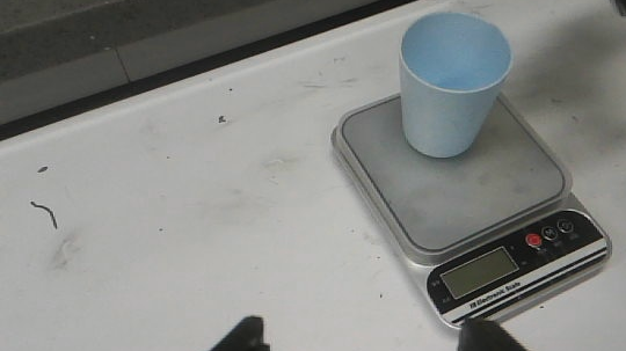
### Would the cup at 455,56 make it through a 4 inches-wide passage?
yes

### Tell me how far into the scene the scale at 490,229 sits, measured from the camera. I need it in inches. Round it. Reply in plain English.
The scale at 490,229 sits about 16 inches away.

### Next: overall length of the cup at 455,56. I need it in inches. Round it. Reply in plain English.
Roughly 4 inches.

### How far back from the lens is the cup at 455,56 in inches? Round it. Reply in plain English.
That's 16 inches.

